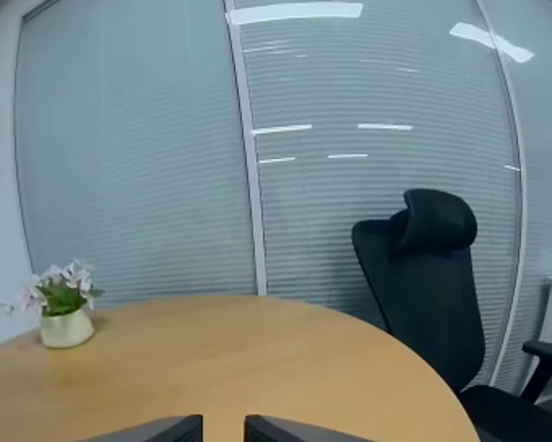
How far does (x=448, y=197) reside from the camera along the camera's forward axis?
2.244ft

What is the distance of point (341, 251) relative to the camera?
0.83 metres

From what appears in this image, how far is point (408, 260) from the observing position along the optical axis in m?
0.66

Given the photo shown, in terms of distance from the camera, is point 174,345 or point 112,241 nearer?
point 174,345

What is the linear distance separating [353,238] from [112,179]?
0.83m

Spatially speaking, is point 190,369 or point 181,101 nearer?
point 190,369

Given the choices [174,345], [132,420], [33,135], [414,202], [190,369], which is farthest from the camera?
[33,135]

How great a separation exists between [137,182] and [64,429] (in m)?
0.80

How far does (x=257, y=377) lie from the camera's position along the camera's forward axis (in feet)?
0.96

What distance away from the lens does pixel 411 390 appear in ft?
0.84

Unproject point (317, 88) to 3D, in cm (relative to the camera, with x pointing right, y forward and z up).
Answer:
(14.4, 83.2, 44.3)

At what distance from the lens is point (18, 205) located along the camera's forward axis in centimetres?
77.0

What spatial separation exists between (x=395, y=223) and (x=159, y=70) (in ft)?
3.04

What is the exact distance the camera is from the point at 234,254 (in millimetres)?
816

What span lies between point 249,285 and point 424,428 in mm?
678

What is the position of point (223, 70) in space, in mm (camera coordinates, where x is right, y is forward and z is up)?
(-159, 819, 523)

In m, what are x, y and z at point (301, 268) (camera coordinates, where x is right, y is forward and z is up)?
(0.087, 0.825, -0.158)

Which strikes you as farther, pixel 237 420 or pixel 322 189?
pixel 322 189

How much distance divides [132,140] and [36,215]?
0.57 metres

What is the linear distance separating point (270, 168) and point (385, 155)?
0.39m

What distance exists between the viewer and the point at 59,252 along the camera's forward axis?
0.79m

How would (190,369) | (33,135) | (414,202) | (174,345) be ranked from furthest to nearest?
1. (33,135)
2. (414,202)
3. (174,345)
4. (190,369)

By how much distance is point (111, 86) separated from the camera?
804 mm
